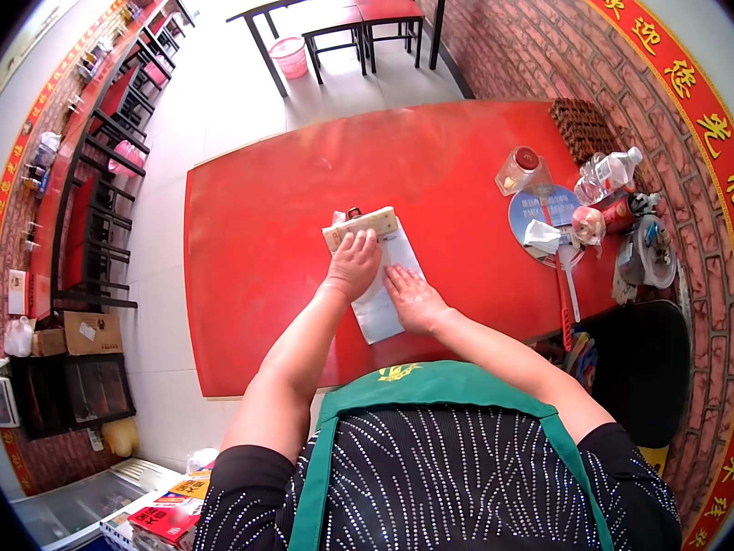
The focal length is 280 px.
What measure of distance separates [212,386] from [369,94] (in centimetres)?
177.6

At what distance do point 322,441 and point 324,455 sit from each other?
1.6 cm

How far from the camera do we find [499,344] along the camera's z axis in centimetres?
33.5

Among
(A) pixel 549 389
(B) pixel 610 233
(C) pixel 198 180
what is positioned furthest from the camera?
(B) pixel 610 233

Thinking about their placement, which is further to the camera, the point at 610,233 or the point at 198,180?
the point at 610,233

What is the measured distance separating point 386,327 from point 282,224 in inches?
12.04

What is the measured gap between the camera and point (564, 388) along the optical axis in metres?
0.238

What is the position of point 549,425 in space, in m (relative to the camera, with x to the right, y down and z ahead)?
(0.142, 0.118, 0.165)

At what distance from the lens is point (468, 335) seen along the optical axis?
0.383 m

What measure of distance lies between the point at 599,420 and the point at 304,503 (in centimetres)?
26.1

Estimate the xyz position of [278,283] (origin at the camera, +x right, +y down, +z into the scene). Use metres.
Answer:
(-0.182, 0.017, 0.565)

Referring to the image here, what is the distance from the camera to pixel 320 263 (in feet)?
1.856

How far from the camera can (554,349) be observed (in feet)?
2.280

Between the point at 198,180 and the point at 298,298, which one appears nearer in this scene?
the point at 298,298

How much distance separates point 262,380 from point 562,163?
83.9 cm

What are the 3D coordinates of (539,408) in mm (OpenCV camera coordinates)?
(143, 111, 186)

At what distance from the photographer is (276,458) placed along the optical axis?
7.34 inches

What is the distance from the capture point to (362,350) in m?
0.533

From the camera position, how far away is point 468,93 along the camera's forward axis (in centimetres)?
141.4

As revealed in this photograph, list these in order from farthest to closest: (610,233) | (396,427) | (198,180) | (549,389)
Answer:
(610,233)
(198,180)
(549,389)
(396,427)

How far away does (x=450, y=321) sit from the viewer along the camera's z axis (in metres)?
0.418

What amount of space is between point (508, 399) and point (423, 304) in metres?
0.274
